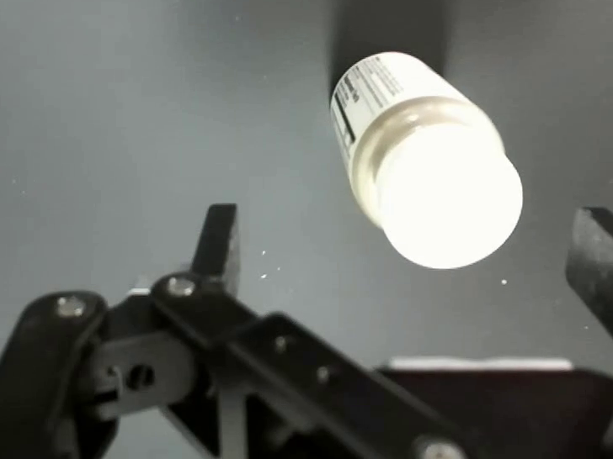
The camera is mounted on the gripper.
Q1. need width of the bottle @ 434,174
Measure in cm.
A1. Close to 4.8cm.

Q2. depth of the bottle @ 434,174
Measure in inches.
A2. 7.0in or so.

